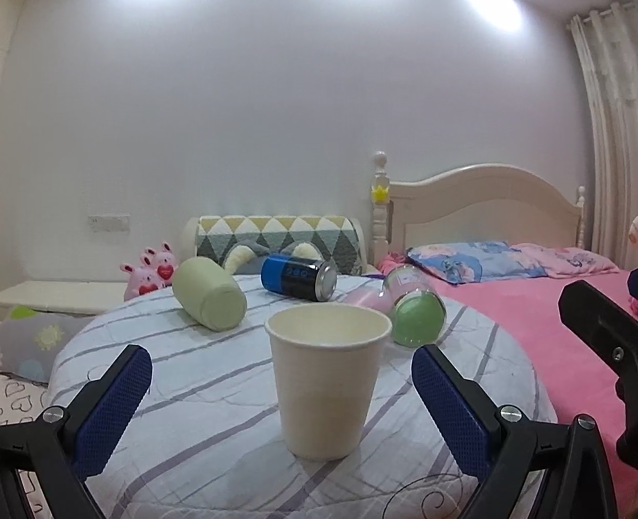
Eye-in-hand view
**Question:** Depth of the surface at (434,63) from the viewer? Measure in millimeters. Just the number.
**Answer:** 1391

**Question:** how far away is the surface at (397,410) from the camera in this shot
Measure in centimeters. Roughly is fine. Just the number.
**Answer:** 22

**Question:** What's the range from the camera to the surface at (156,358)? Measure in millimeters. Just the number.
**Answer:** 272

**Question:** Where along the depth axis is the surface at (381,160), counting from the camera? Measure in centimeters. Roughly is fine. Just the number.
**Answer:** 143

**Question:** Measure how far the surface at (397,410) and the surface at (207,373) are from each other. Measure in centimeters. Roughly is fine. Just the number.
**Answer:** 17

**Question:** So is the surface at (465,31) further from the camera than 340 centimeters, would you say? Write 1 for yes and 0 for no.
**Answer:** 0

